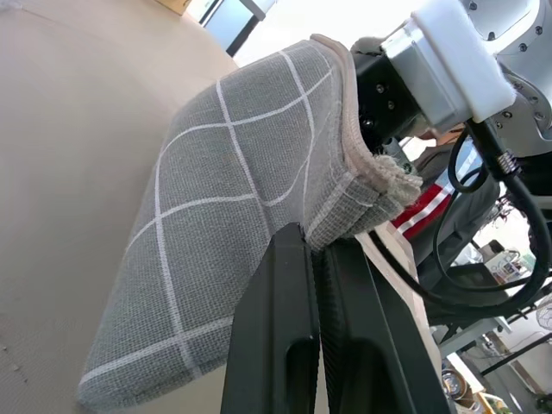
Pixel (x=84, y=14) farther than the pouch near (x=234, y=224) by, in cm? 16.6cm
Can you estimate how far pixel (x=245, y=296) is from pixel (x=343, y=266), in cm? 2.0cm
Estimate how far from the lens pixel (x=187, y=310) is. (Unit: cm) 9.3cm
